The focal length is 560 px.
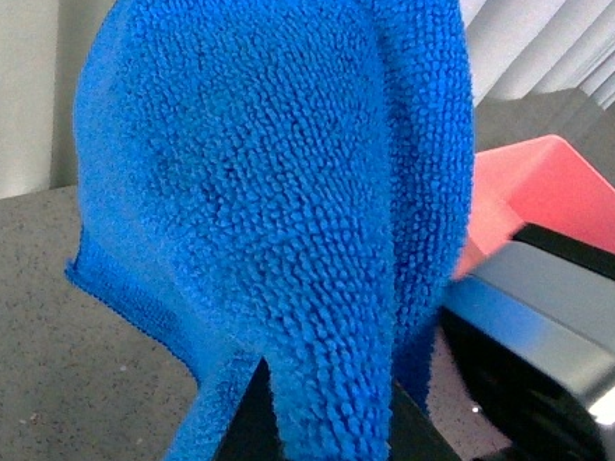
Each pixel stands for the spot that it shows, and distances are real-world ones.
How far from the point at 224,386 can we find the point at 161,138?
1.68 inches

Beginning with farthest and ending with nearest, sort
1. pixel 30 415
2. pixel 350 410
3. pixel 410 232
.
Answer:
pixel 30 415 > pixel 410 232 > pixel 350 410

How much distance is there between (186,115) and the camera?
9.4 centimetres

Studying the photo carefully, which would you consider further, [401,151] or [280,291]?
[401,151]

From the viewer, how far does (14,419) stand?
357 millimetres

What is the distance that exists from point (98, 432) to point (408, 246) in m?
0.34

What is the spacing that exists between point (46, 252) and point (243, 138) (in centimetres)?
42.2

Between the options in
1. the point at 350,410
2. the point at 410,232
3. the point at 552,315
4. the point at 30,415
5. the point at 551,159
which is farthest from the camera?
the point at 551,159

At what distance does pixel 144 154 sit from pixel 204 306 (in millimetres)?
31

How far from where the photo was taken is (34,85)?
38.5 cm

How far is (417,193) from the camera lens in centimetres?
10.3

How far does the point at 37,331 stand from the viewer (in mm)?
403

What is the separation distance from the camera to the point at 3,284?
0.42 meters

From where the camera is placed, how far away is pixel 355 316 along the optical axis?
7.3 centimetres

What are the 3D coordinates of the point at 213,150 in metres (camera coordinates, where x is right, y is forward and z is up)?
(-0.015, 0.088, 0.013)

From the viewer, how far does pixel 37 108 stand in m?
0.40

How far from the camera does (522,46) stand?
748 mm

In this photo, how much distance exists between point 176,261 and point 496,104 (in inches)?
34.69

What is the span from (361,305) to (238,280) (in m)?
0.02

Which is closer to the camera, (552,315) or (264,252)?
(264,252)

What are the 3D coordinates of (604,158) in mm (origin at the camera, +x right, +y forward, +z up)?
(452, 888, 110)

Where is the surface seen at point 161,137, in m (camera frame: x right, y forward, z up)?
(-0.025, 0.094, 0.016)

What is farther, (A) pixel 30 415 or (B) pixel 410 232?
(A) pixel 30 415
